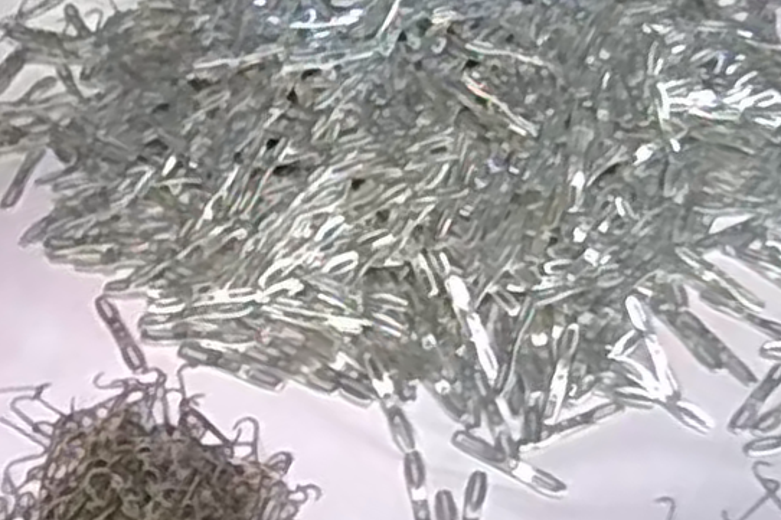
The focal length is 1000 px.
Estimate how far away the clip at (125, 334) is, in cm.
61.4
